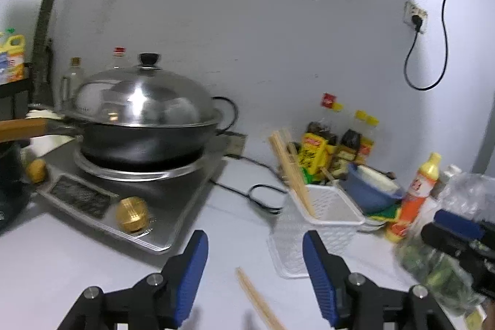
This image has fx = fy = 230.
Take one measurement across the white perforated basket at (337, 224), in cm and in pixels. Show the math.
Real span: about 15.9 cm
Edges: (270, 254), (348, 197)
Span in pixels = sqrt((348 - 270)^2 + (254 - 197)^2) = 97 px
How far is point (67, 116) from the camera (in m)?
0.240
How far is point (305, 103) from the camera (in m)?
0.615
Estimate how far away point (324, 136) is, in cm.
52.6
